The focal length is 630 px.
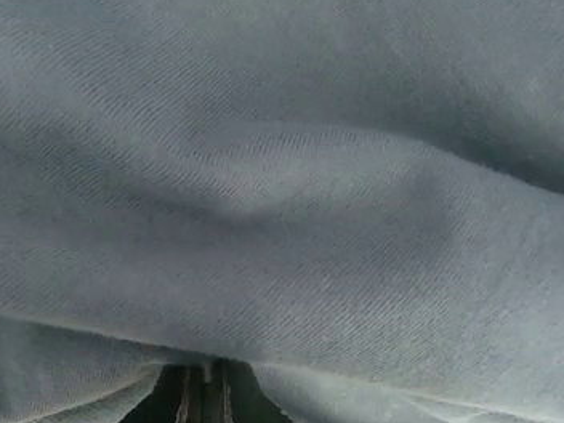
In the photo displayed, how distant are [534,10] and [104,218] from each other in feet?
0.308

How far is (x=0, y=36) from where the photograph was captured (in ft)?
0.325

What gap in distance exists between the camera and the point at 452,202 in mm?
116

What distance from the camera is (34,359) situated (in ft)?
0.393

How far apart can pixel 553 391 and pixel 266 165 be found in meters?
0.072

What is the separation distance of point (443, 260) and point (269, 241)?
0.030 metres

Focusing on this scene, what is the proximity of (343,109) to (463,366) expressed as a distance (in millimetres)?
54

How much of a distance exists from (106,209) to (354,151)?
45 mm

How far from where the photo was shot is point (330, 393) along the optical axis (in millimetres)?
142

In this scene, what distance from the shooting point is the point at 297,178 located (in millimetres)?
112

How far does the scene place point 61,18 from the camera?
0.105m

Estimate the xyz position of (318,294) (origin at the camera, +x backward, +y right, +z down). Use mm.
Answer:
(-108, 6, 14)

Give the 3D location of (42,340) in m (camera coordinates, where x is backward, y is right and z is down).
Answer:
(-0.120, -0.048, 0.026)

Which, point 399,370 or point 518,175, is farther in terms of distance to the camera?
point 518,175

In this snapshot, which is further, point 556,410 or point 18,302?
point 556,410

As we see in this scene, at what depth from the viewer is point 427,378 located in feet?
0.383

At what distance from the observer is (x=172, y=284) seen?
0.349ft

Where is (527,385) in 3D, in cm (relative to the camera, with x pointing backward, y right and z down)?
(-12.3, 4.7, 3.3)

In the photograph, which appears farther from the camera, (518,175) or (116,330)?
(518,175)

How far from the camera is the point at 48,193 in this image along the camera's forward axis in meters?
0.108

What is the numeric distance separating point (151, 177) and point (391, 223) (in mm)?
43
